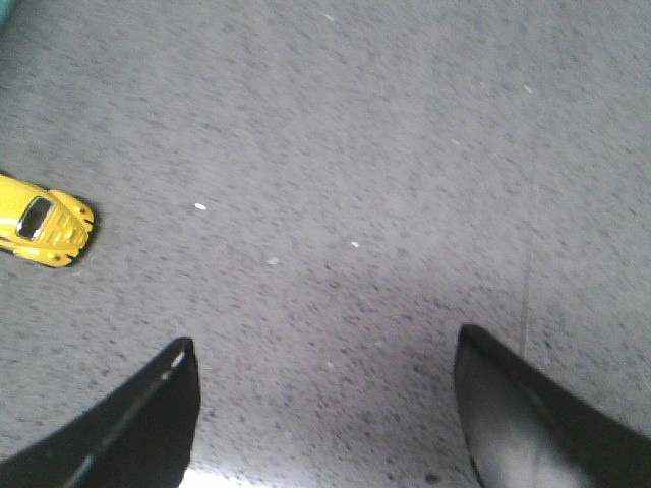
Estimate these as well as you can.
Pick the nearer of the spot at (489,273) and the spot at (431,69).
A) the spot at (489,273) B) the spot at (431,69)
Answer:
A
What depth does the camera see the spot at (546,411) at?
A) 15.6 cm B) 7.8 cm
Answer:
B
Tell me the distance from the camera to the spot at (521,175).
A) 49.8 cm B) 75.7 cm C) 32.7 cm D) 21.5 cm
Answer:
C
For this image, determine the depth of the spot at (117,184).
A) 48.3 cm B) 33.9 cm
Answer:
B
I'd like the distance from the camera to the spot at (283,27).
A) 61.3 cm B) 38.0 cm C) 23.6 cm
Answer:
B
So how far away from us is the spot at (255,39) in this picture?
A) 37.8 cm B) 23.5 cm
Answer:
A
